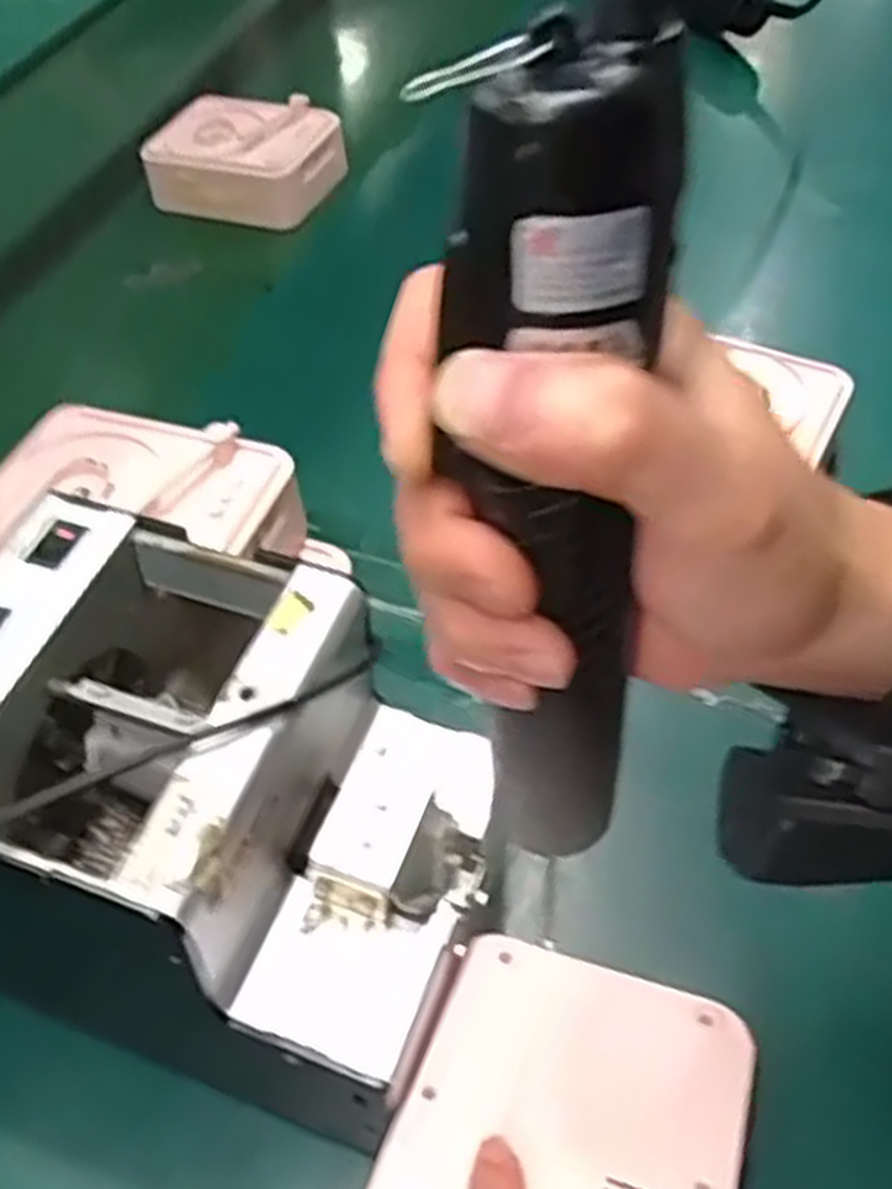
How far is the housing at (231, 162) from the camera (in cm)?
81.5
